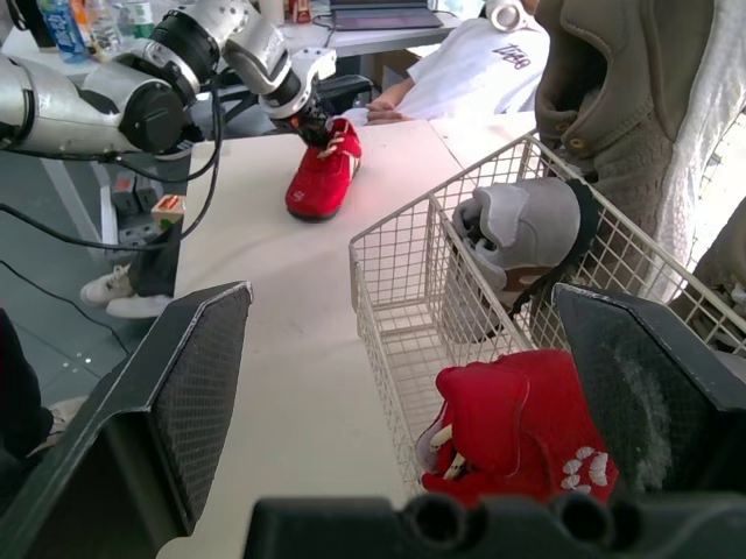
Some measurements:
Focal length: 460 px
[request] What does the red shoe at x=319, y=185 measure across?
[reply] ~0.069m.
[request] How far is the red shoe at x=319, y=185 from where the picture was taken?
[reply] ~0.551m.
